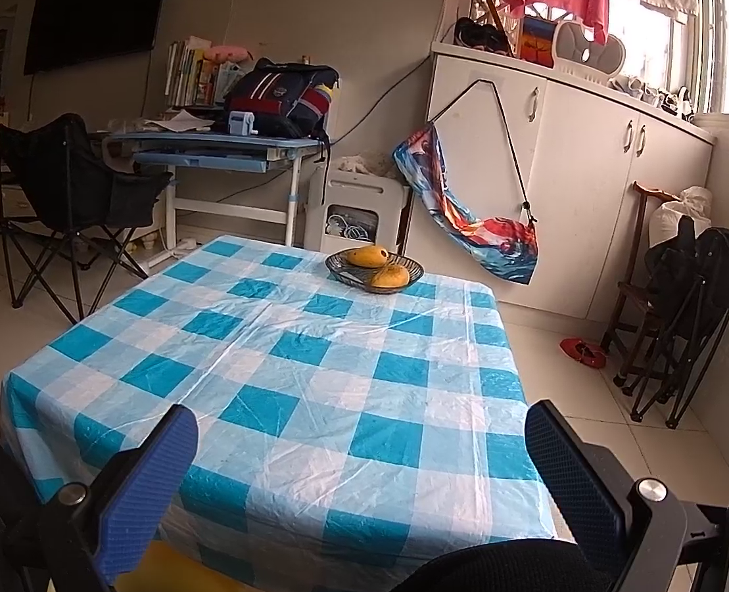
(1) Depth estimate for the spot at column 305, row 441, please.
Solution: I'd estimate 297 mm.
(2) Estimate the distance between the camera and the spot at column 44, row 430.
Solution: Maybe 270 mm.
(3) What's the spatial distance between the spot at column 236, row 45 and the spot at column 598, row 404?
Solution: Roughly 2000 mm in a straight line.
